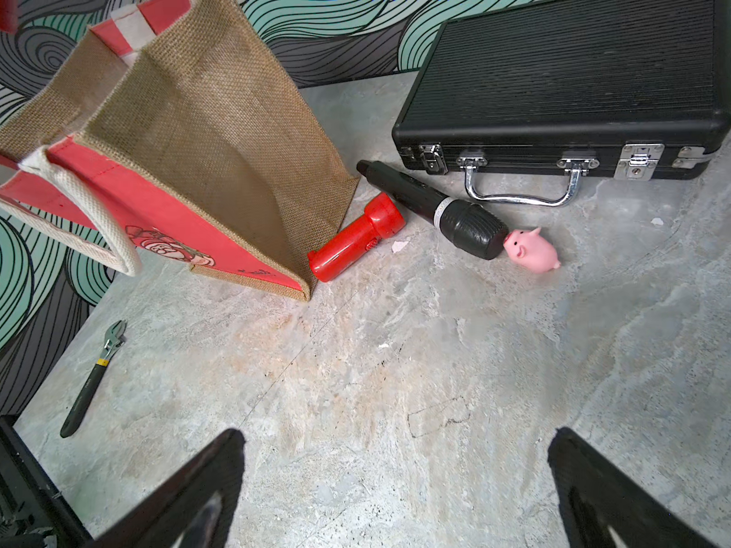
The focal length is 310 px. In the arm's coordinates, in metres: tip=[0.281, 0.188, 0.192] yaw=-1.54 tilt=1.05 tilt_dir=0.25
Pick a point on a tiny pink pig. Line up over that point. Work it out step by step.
Tiny pink pig: at (529, 250)
Spot straight below the gripper: (473, 463)
Offset right in the picture ≈ 0.074 m
Offset up in the picture ≈ 0.153 m
Picture right, in the arm's axes = (cos(yaw), sin(yaw)) = (cos(-1.54), sin(-1.54)) = (0.031, -1.000)
Picture up, in the arm's axes = (-sin(yaw), cos(yaw)) = (1.000, 0.031)
Move = offset right · picture right + offset up · picture up = 0.074 · (0.031, -1.000) + 0.153 · (1.000, 0.031) = (0.155, -0.069) m
Target = tip + move = (0.281, 0.188) + (0.155, -0.069) = (0.436, 0.119) m
Distance to move = √(0.155² + (-0.069)²) = 0.170 m
Already lined up (within 0.02 m)? 0.170 ≥ 0.02, so no
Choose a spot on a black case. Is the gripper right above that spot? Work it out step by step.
Black case: at (550, 81)
Spot straight below the gripper: (473, 463)
Offset right in the picture ≈ 0.128 m
Offset up in the picture ≈ 0.311 m
Picture right, in the arm's axes = (cos(yaw), sin(yaw)) = (cos(-1.54), sin(-1.54)) = (0.031, -1.000)
Picture up, in the arm's axes = (-sin(yaw), cos(yaw)) = (1.000, 0.031)
Move = offset right · picture right + offset up · picture up = 0.128 · (0.031, -1.000) + 0.311 · (1.000, 0.031) = (0.315, -0.118) m
Target = tip + move = (0.281, 0.188) + (0.315, -0.118) = (0.596, 0.070) m
Distance to move = √(0.315² + (-0.118)²) = 0.336 m
Lined up (within 0.02 m)? 0.336 ≥ 0.02, so no
